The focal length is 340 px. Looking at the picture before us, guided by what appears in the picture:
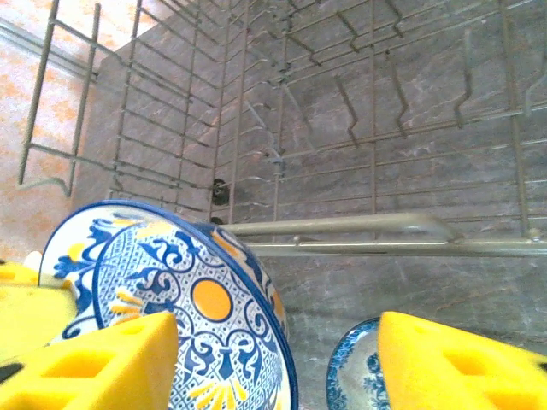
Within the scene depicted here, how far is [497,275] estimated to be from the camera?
26.0cm

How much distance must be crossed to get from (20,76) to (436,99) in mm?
876

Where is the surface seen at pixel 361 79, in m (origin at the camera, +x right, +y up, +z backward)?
(0.095, 0.137, -0.372)

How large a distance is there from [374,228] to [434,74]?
0.27m

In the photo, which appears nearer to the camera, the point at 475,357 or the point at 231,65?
the point at 475,357

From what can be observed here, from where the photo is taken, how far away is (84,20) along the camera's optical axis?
70.0 cm

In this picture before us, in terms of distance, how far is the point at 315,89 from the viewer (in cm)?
40.7

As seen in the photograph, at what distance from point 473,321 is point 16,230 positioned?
34.11 inches

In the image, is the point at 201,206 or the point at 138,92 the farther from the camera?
the point at 138,92

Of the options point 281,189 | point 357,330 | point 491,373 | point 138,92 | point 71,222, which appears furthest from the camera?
point 138,92

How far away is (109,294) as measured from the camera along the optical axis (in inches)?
6.27

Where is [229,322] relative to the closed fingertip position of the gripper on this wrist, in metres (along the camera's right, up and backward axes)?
(-0.024, -0.025, -0.072)

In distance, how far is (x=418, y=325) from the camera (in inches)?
3.21

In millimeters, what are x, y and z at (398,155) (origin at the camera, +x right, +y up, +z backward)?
(120, 46, -328)

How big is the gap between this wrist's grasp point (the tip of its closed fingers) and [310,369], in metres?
0.28

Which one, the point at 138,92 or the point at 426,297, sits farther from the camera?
the point at 138,92

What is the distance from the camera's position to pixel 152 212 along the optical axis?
0.12 metres

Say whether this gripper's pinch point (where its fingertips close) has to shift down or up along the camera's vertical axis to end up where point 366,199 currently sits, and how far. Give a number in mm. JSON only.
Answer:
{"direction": "up", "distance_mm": 38}

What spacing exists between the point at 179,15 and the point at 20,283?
591 millimetres

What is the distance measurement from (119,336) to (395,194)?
291 millimetres

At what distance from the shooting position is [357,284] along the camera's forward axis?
0.33 meters

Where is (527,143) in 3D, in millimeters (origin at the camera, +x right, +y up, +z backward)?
(202, 48, -266)

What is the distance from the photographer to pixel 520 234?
256mm

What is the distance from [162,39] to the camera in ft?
2.18

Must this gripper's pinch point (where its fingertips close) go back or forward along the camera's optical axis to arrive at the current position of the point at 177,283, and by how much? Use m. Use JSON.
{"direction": "forward", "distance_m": 0.070}

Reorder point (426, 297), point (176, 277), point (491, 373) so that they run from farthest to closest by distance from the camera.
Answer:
1. point (426, 297)
2. point (176, 277)
3. point (491, 373)

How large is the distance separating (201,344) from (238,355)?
0.02m
